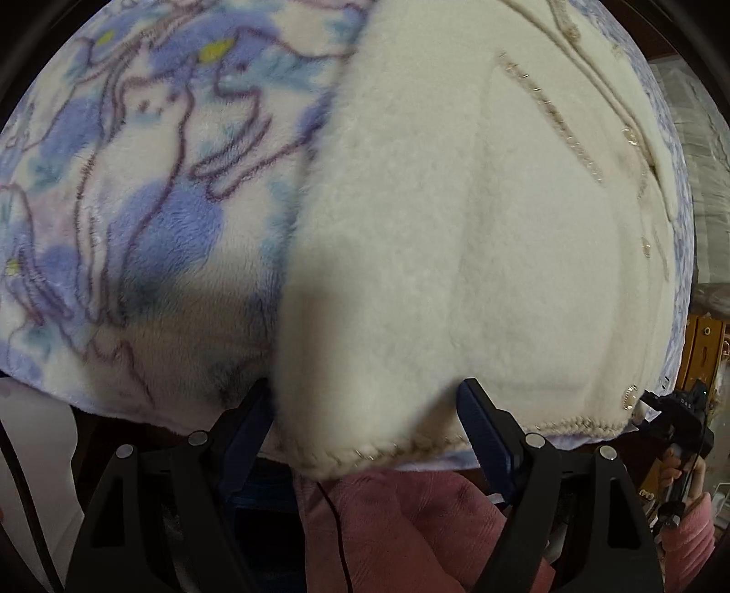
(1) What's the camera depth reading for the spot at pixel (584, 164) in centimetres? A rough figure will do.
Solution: 13 centimeters
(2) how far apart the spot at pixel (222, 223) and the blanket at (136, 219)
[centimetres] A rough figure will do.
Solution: 4 centimeters
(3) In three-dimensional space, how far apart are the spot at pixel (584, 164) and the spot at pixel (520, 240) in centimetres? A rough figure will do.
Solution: 10 centimeters
